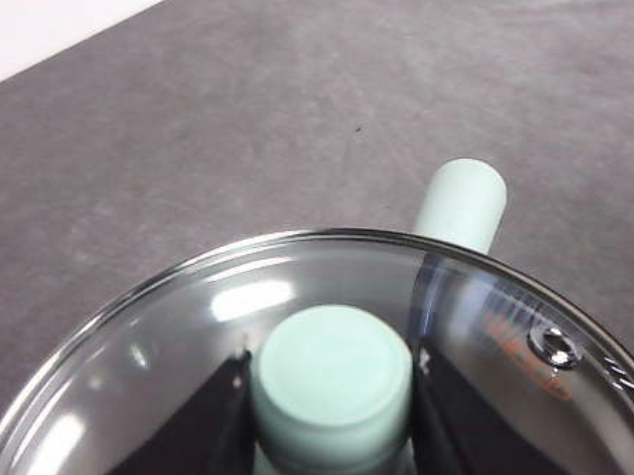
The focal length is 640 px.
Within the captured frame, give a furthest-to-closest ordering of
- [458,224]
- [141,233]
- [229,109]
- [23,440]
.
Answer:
[229,109]
[141,233]
[458,224]
[23,440]

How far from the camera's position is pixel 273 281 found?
7.45 inches

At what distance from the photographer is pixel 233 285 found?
18.7 centimetres

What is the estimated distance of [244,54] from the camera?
576 mm

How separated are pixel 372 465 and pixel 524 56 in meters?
0.524

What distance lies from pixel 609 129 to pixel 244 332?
1.304ft

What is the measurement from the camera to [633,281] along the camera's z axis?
0.374m

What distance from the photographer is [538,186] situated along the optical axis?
43.6cm

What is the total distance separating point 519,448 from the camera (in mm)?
84

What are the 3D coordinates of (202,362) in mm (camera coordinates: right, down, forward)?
(-31, 34, 177)

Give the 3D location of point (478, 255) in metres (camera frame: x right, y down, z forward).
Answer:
(0.047, 0.005, 0.186)

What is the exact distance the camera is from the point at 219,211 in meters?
0.426

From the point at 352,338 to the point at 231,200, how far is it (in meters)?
0.325

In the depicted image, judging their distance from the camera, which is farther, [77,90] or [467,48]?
[467,48]

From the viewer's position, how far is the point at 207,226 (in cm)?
41.6

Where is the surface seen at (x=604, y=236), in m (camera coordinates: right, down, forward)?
(0.180, -0.001, 0.400)

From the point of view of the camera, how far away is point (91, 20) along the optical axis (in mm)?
604

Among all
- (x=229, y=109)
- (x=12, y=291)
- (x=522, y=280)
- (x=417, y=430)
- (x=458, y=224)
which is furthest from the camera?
(x=229, y=109)

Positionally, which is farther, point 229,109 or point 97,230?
point 229,109

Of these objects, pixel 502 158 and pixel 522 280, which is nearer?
pixel 522 280

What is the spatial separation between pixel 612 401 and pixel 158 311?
0.118 metres

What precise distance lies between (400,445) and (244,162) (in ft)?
1.205

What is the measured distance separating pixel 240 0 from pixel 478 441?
2.106 feet
